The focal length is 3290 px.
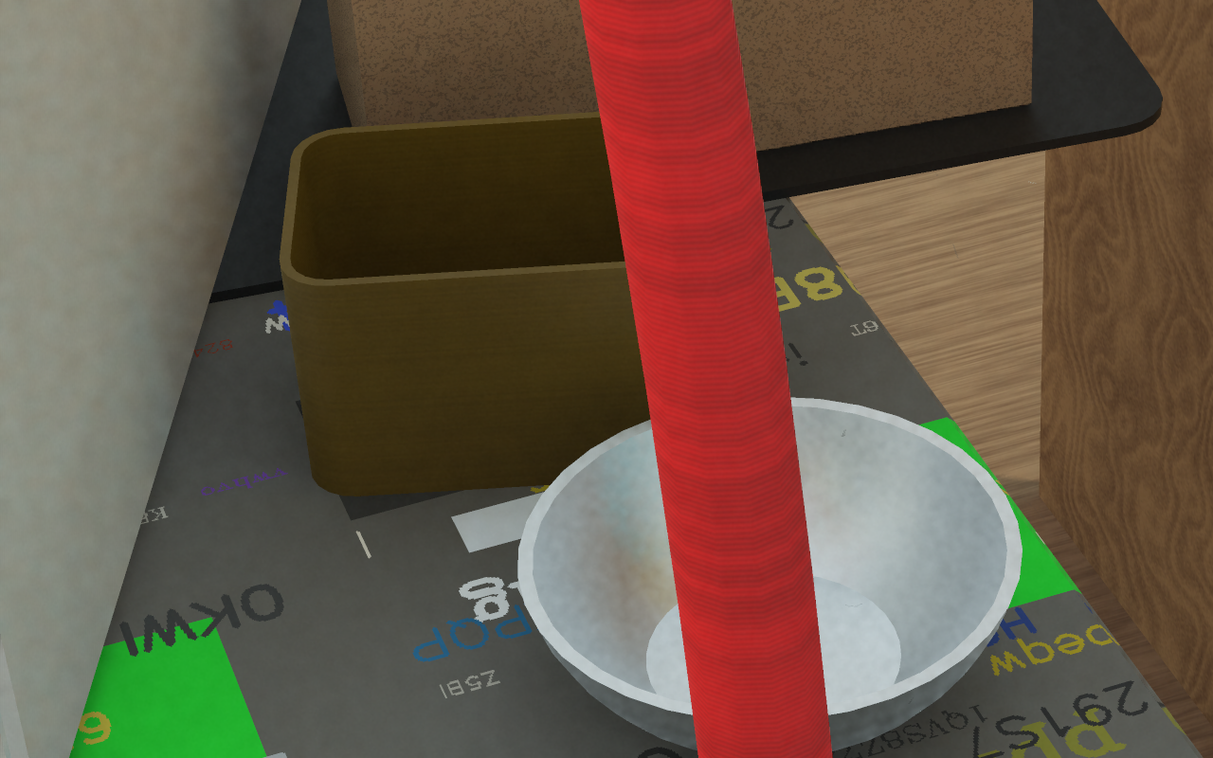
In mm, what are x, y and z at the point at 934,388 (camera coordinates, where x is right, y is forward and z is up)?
(173, 1734, -5)

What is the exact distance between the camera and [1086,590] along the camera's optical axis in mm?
1597

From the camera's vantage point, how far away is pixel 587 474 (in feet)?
2.237

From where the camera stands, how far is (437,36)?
2.580 feet

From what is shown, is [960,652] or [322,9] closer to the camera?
[960,652]

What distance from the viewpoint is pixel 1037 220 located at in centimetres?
185.3

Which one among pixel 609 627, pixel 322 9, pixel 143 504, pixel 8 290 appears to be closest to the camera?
pixel 8 290

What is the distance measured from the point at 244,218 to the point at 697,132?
1.719 ft

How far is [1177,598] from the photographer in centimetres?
151.7

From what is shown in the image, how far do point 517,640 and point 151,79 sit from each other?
15.4cm

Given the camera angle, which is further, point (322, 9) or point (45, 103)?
point (322, 9)

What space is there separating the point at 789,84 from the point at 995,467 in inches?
34.78

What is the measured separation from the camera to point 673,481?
1.055 ft

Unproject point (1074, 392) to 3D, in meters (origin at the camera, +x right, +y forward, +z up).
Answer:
(0.224, 1.576, -0.007)

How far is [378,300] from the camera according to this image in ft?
2.292

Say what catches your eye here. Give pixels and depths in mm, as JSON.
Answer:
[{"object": "bin", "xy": [461, 337], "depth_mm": 705}]

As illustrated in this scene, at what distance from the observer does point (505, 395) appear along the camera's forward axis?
28.11 inches

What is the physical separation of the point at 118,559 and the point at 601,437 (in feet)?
0.353
